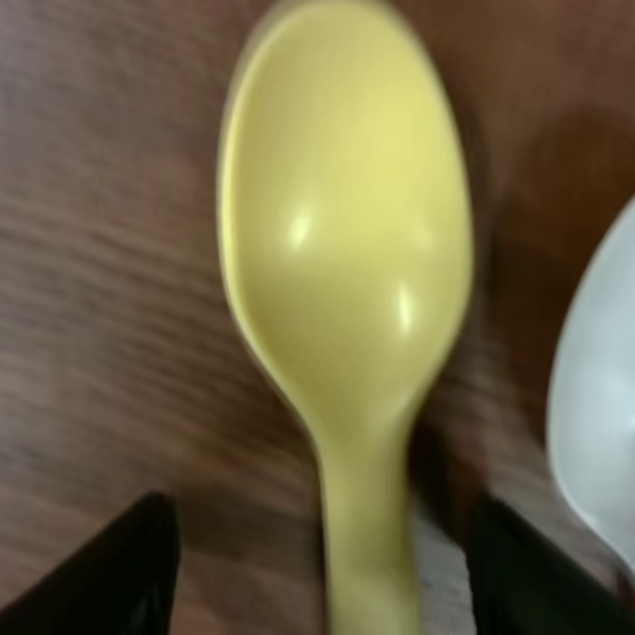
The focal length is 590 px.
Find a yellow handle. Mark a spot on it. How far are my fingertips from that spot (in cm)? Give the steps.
Where the fingertips would meet: pixel (320, 523), depth: about 9.5 cm
Yellow handle: pixel (373, 592), depth: about 9.3 cm
Forward = object depth - fingertip depth = 9.3 - 9.5 = -0.2 cm
Right of the fingertips: about 0.8 cm
Down from the fingertips: about 1.0 cm
Total distance = sqrt(forward^2 + right^2 + down^2) = sqrt((-0.2)^2 + 0.8^2 + 1.0^2) = 1.3 cm
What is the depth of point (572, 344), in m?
0.078
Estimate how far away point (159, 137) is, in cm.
8.3
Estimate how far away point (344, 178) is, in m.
0.075
